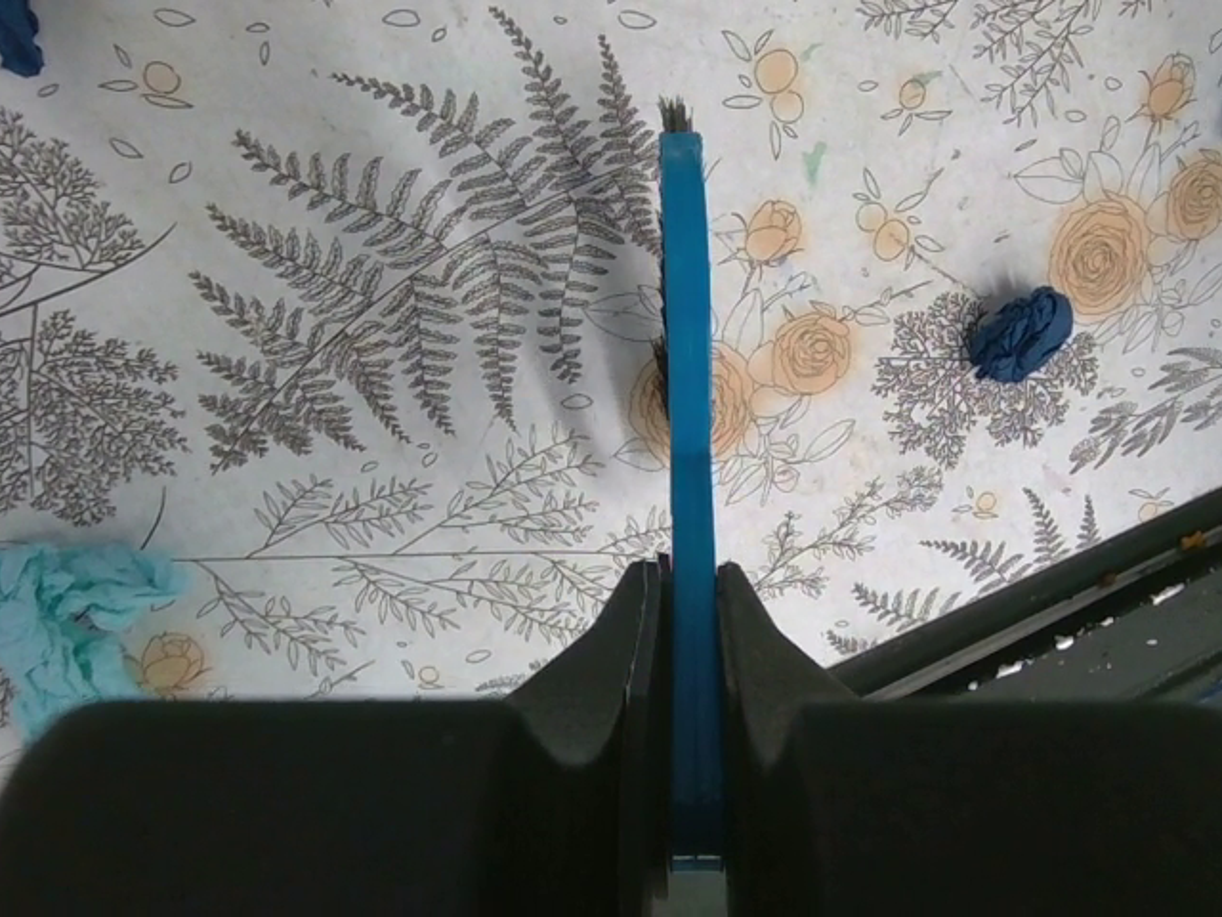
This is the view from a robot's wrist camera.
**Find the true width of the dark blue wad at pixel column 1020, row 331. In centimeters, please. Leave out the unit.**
3.4

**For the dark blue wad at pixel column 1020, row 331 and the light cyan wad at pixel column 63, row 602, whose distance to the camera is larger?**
dark blue wad

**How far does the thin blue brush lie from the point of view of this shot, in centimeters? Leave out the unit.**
14.9

